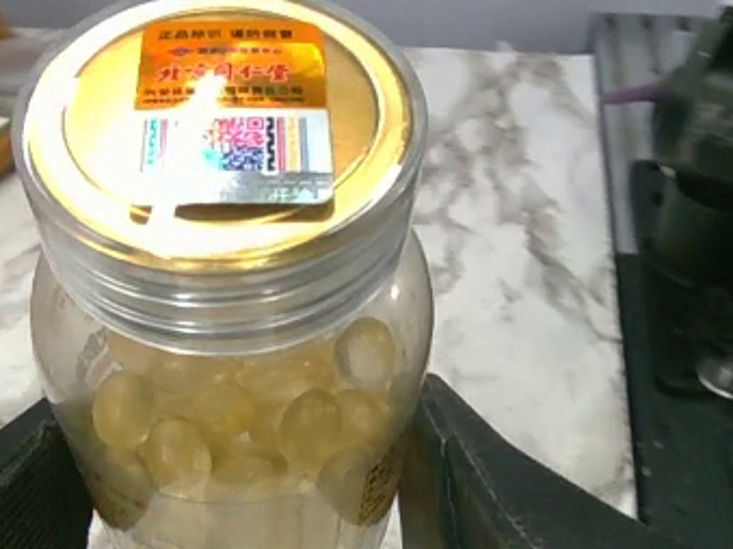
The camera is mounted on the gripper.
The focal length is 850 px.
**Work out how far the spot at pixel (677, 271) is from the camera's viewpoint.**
roughly 495 mm

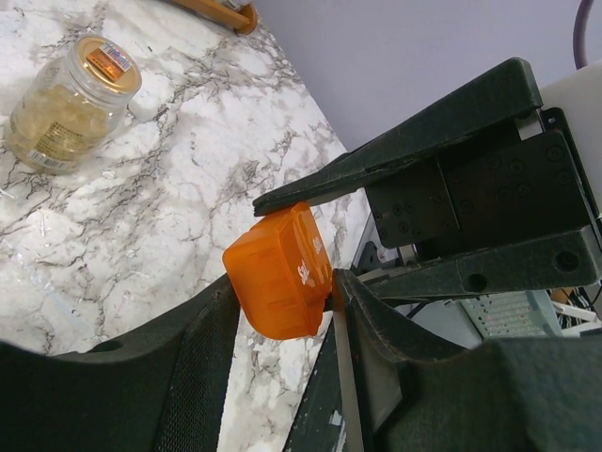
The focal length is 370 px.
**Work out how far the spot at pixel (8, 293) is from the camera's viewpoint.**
roughly 211 mm

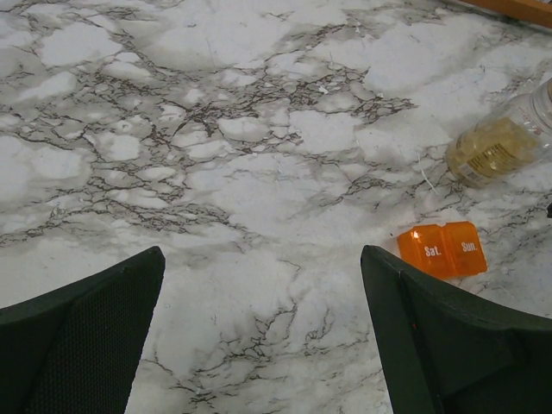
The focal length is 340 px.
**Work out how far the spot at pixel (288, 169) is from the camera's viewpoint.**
roughly 264 mm

